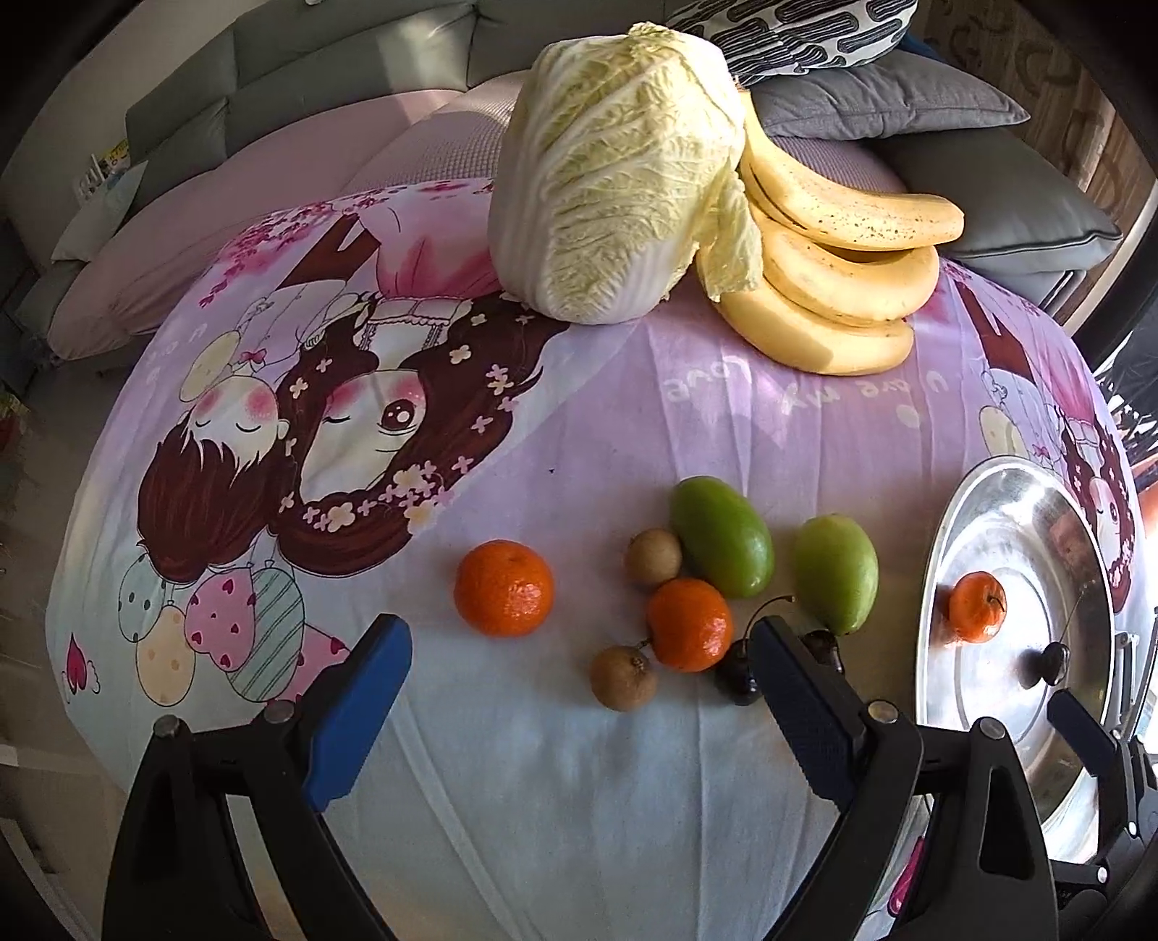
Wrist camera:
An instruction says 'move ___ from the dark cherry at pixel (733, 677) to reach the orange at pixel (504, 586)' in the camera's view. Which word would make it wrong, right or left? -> right
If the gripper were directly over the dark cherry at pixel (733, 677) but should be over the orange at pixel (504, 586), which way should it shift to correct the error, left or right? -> left
